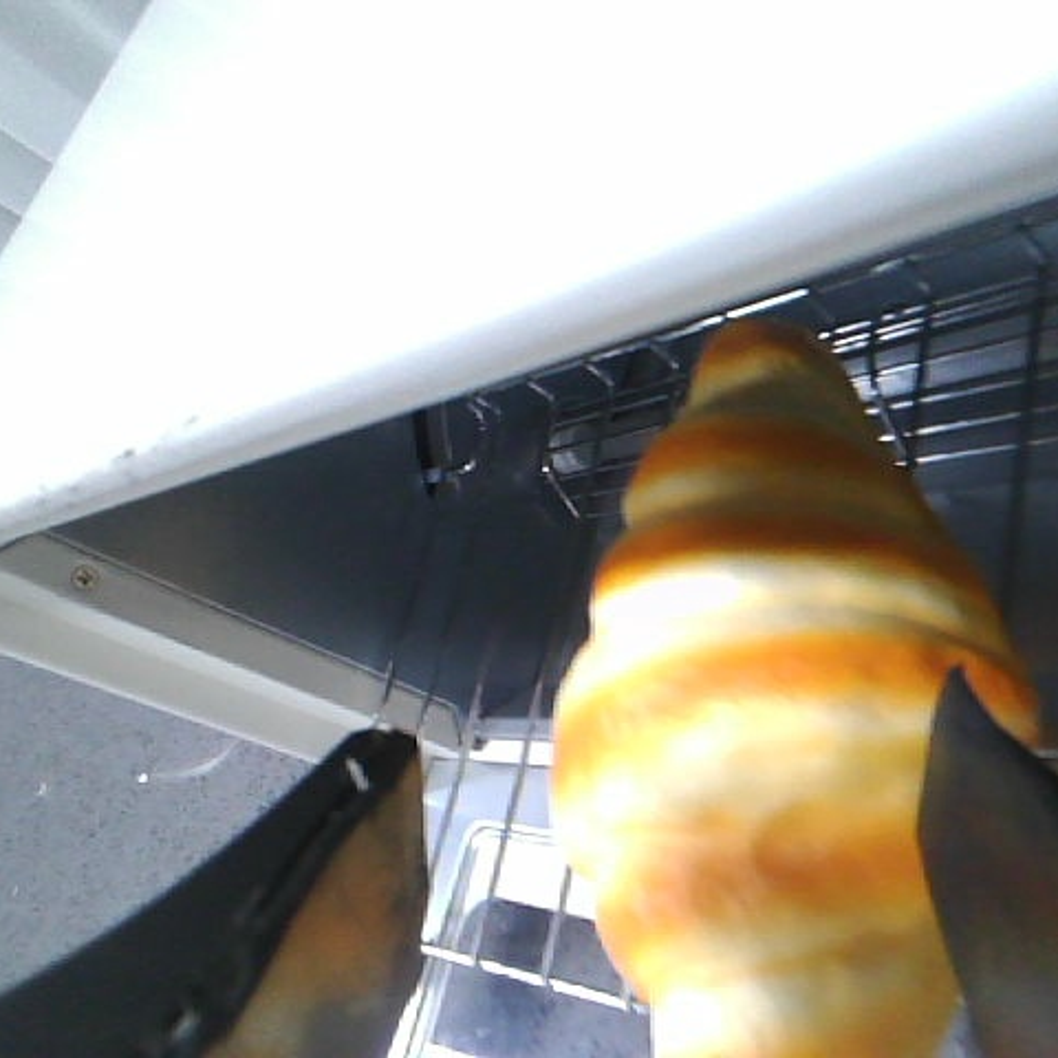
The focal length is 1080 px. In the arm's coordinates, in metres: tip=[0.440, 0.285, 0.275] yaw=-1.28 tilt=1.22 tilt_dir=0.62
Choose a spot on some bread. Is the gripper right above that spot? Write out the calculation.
Bread: pixel (790, 607)
Where the gripper would land: (889, 910)
Gap right in the image: about 0.003 m
Gap up in the image: about 0.036 m
Image right, in the arm's axes = (cos(yaw), sin(yaw)) = (cos(-1.28), sin(-1.28)) = (0.287, -0.958)
Image up, in the arm's axes = (-sin(yaw), cos(yaw)) = (0.958, 0.287)
Move = gap right * image right + gap up * image up = 0.003 * (0.287, -0.958) + 0.036 * (0.958, 0.287) = (0.035, 0.007) m
New position = tip + move = (0.440, 0.285) + (0.035, 0.007) = (0.475, 0.292) m
Distance to move = sqrt(0.035^2 + 0.007^2) = 0.036 m
Lined up (within 0.02 m)? 0.036 >= 0.02, so no
